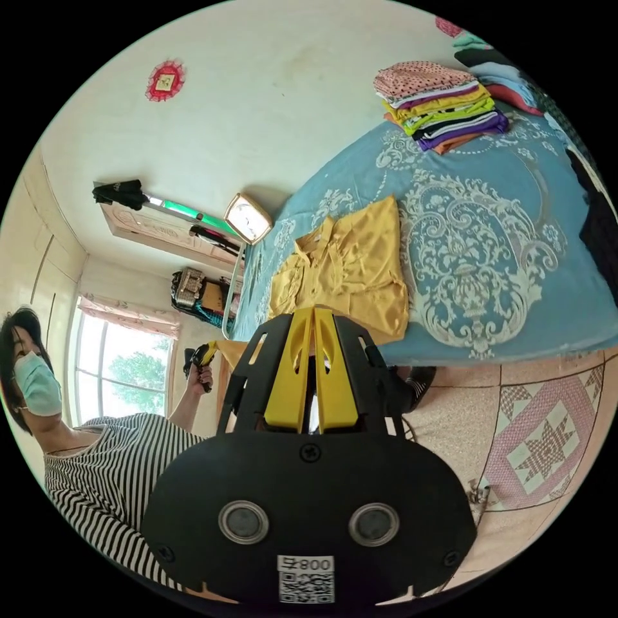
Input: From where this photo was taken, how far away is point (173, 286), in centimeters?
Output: 234.2 cm.
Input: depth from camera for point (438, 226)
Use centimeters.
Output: 35.8 cm.
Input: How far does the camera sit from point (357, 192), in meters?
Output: 0.642 m.
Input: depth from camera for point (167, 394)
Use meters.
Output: 2.644 m.
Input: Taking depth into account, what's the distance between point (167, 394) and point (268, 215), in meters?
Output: 3.704 m.
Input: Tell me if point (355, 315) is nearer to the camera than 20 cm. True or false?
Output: False.
